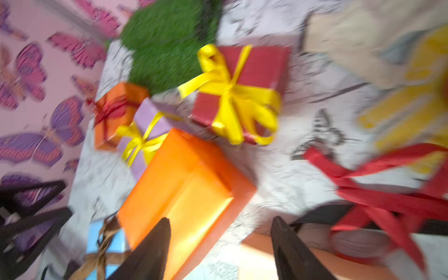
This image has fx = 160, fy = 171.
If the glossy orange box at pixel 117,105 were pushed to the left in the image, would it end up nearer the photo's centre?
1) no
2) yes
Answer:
1
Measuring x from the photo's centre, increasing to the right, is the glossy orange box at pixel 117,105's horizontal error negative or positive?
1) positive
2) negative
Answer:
2
